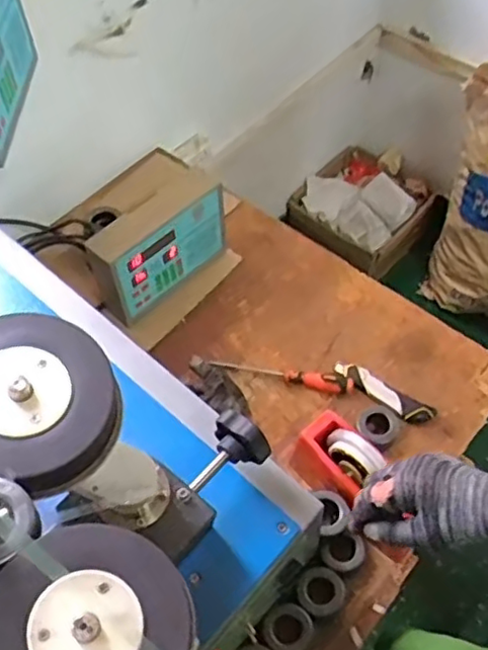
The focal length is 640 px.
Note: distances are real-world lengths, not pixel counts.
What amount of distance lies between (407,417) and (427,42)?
102.6 cm

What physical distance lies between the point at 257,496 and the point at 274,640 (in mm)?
197

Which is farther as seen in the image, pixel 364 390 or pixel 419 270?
pixel 419 270

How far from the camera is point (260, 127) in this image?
1.52 m

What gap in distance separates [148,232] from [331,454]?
415 millimetres

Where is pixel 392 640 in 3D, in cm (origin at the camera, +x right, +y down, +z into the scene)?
(20.3, 43.2, 83.2)

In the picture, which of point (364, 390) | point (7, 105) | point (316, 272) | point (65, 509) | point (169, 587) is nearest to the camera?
point (169, 587)

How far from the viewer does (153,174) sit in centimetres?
117.5

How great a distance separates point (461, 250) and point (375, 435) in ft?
3.10

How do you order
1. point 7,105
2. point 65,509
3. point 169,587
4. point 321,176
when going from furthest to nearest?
1. point 321,176
2. point 7,105
3. point 65,509
4. point 169,587

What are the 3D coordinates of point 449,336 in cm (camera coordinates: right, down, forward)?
(32.0, 2.1, 100.3)

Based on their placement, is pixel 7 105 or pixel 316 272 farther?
pixel 316 272

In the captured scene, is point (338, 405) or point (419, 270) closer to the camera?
point (338, 405)

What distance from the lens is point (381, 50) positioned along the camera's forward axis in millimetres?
1691

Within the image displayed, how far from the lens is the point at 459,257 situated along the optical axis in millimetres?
1681

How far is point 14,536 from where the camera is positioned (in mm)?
418

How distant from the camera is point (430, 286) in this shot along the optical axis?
1.79 meters

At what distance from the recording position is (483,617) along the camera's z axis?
133.1 cm

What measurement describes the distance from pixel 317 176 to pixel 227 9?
711mm

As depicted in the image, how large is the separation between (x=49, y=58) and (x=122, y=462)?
0.82 m

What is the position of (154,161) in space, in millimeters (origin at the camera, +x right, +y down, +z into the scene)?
(-162, -292, 1224)

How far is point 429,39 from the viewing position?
1.60 meters

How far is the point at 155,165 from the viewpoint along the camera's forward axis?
3.961 ft
